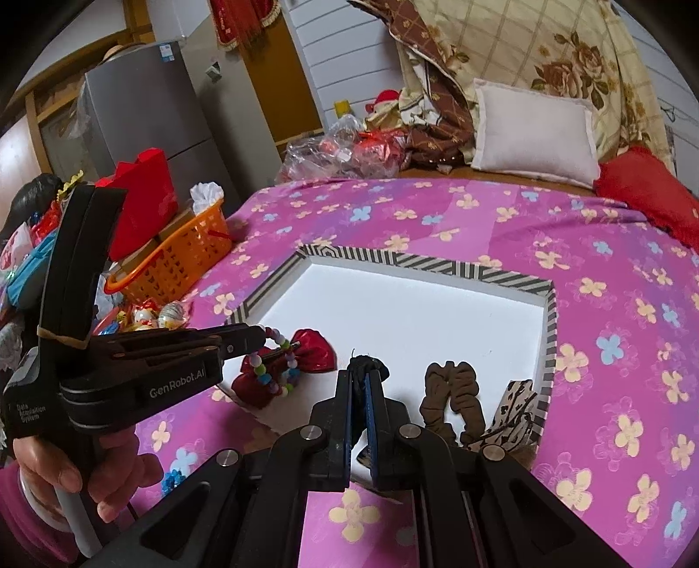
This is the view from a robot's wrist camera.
| farthest of the point at (264, 146) and the point at (308, 221) | The point at (264, 146). |
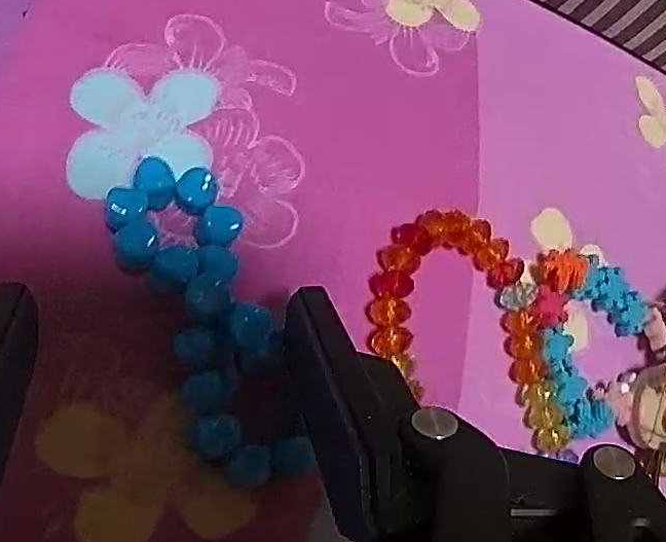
| farthest of the point at (16, 491) and the point at (473, 335) | The point at (473, 335). |
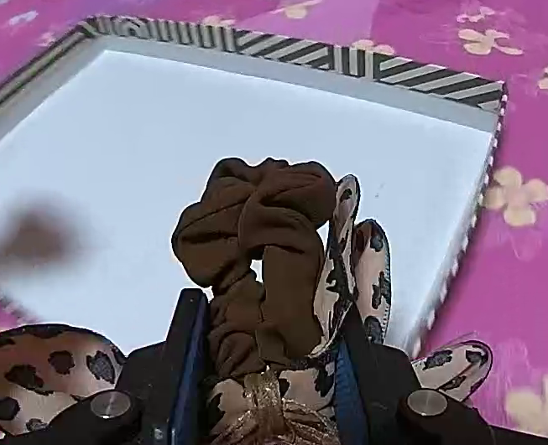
| farthest of the point at (29, 1) and the point at (75, 266) | The point at (29, 1). |
